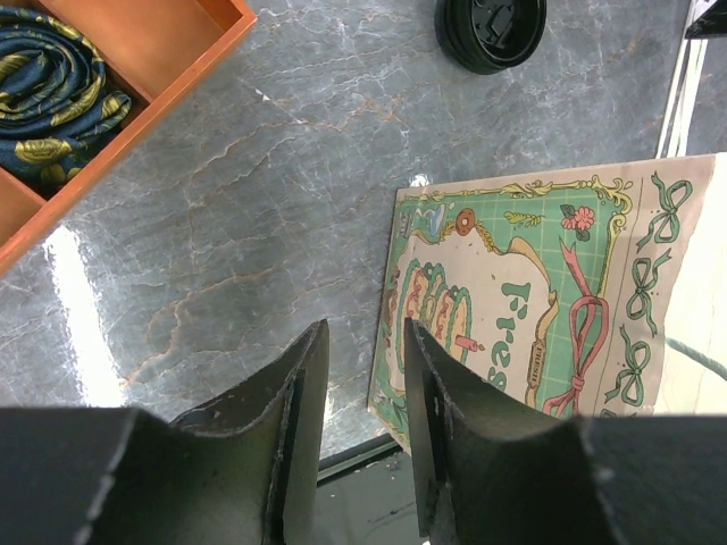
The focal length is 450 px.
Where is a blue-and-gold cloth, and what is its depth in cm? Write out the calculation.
Position in the image: (59, 112)
Opposite edges: (65, 25), (65, 182)
Apparent size = 182 - 25 = 157 px
Physical size ≈ 8.6 cm
Distance from the camera = focal length · physical size / apparent size = 450 · 8.6 / 157 = 24.6 cm
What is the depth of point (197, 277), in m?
0.337
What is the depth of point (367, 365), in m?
0.418
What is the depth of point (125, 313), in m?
0.317
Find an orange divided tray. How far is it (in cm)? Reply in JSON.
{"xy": [160, 45], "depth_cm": 30.4}
